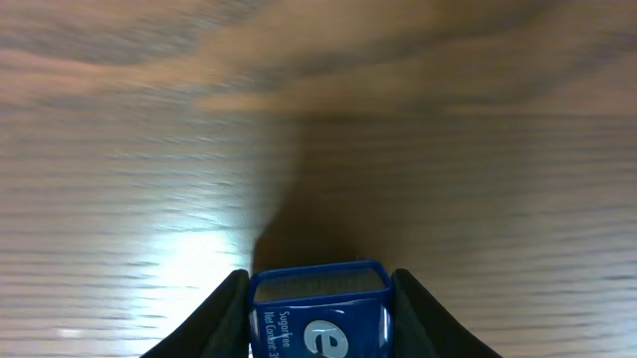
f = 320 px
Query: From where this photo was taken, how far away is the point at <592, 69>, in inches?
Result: 3.8
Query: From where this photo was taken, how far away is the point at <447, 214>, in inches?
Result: 4.0
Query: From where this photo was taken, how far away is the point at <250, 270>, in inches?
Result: 4.1
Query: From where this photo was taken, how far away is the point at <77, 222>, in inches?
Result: 4.0
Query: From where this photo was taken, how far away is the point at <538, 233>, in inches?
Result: 4.0
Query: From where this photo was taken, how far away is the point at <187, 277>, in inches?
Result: 4.1
